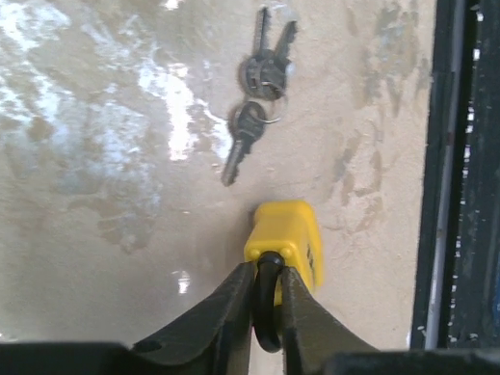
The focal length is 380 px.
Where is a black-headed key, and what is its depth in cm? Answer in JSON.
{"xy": [247, 126], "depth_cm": 17.7}
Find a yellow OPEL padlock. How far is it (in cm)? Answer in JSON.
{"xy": [285, 230], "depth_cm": 15.3}
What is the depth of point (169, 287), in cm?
17.0
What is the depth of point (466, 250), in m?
0.286
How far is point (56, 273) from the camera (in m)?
0.145
